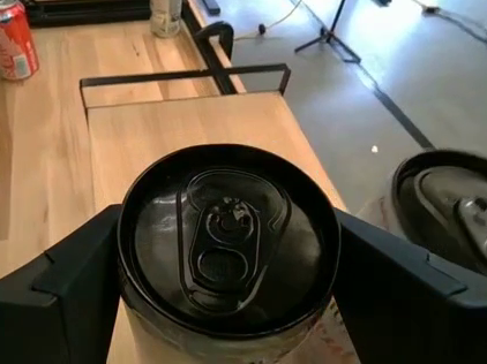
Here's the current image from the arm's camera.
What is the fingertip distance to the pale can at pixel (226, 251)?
0.020 metres
